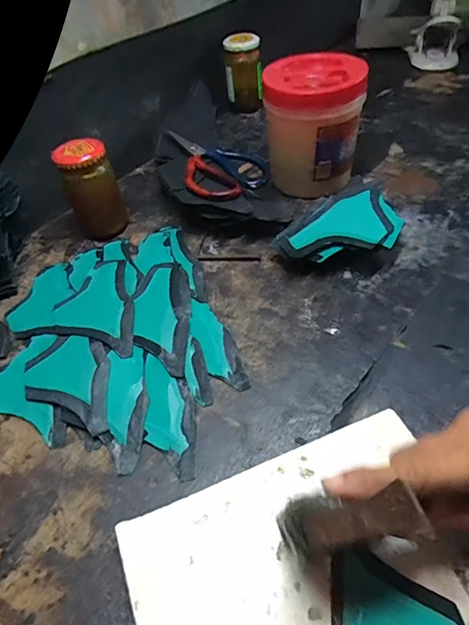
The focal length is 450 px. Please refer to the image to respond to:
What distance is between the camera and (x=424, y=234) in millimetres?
523

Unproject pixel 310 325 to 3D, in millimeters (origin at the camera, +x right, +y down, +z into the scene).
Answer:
(75, 13, 442)

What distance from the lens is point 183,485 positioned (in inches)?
13.48

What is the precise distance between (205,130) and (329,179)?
0.208 metres

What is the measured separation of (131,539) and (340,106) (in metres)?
0.468

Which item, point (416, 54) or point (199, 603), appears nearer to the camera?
point (199, 603)

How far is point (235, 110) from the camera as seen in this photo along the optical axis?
77.2cm

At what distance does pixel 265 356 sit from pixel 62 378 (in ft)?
0.617

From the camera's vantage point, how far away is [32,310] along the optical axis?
482 millimetres

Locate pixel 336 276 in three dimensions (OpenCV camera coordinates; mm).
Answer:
(111, -40, 487)

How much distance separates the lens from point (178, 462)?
0.357m

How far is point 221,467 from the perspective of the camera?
1.151 ft

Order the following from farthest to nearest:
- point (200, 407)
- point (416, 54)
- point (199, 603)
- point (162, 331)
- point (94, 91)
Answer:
point (416, 54)
point (94, 91)
point (162, 331)
point (200, 407)
point (199, 603)

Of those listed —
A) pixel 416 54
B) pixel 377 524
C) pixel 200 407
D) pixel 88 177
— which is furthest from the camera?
pixel 416 54

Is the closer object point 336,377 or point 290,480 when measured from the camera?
point 290,480

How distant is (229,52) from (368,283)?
0.472m

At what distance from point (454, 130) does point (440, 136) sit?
2.2cm

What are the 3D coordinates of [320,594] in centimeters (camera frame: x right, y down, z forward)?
(5.1, 16.8, 26.6)

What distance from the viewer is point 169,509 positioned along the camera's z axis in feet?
1.016

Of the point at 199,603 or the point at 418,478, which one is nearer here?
the point at 418,478

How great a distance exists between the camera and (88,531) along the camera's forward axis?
0.327 metres

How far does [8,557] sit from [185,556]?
0.445ft

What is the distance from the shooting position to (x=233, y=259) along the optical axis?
521mm
